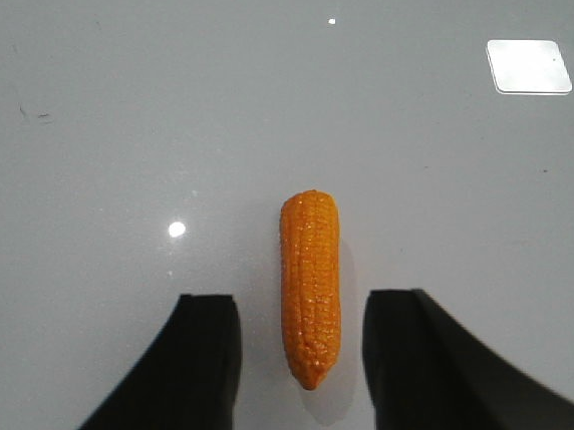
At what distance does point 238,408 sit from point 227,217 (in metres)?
0.145

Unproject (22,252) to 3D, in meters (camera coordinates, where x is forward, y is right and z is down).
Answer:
(0.386, -0.203, 0.028)

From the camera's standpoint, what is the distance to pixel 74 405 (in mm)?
328

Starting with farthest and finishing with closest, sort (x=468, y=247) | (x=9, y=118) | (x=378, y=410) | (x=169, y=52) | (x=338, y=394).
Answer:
(x=169, y=52), (x=9, y=118), (x=468, y=247), (x=338, y=394), (x=378, y=410)

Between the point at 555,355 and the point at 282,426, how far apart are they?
189 millimetres

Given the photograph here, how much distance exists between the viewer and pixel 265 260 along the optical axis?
14.95 inches

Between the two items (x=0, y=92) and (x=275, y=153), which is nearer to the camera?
(x=275, y=153)

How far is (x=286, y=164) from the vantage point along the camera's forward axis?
0.427m

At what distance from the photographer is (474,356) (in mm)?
87

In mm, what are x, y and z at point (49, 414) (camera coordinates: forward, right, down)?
(325, -151, 127)

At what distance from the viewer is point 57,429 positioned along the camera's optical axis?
320mm

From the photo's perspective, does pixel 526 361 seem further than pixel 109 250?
No

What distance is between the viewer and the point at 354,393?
329mm

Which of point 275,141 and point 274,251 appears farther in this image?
point 275,141

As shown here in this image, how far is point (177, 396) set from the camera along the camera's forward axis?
8.1 cm

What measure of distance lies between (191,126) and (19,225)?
0.162m

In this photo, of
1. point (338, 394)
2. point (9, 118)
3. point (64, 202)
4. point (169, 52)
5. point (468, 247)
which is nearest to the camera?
point (338, 394)

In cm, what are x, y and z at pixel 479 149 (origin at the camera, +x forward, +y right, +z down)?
(43.2, 16.9, -5.7)

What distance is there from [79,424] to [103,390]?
23 mm

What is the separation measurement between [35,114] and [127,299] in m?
0.217

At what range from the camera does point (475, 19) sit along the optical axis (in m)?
0.525

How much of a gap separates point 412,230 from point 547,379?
0.441 feet

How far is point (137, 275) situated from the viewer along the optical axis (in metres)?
0.375
